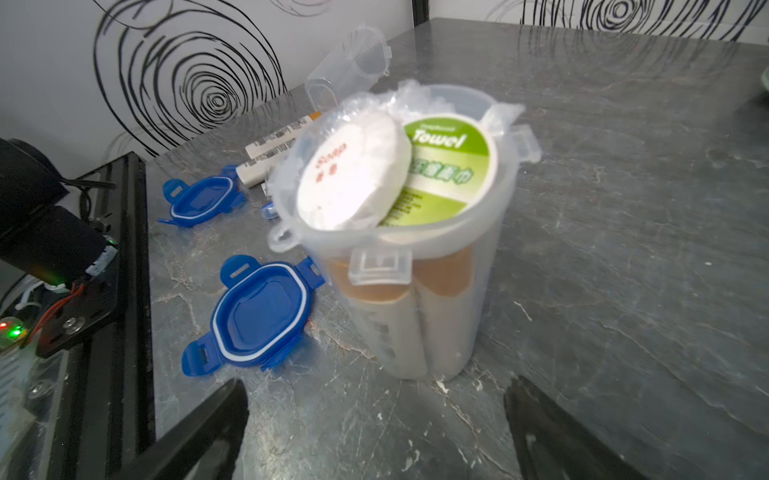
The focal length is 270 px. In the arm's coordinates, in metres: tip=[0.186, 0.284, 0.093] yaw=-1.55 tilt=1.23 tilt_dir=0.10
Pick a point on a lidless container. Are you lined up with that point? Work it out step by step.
Lidless container: at (412, 233)
Spot straight below the gripper: (408, 438)
Gap right in the image ≈ 0.020 m
Gap up in the image ≈ 0.018 m
Image right, in the arm's axes = (cos(yaw), sin(yaw)) = (cos(-1.55), sin(-1.55)) = (0.021, -1.000)
Image up, in the arm's axes = (-sin(yaw), cos(yaw)) = (1.000, 0.021)
Move = gap right × image right + gap up × image up = 0.020 × (0.021, -1.000) + 0.018 × (1.000, 0.021) = (0.018, -0.020) m
Goal = tip + move = (0.186, 0.284) + (0.018, -0.020) = (0.204, 0.264) m
Distance to move = √(0.018² + (-0.020)²) = 0.027 m
Lined up (within 0.02 m)? 0.027 ≥ 0.02, so no
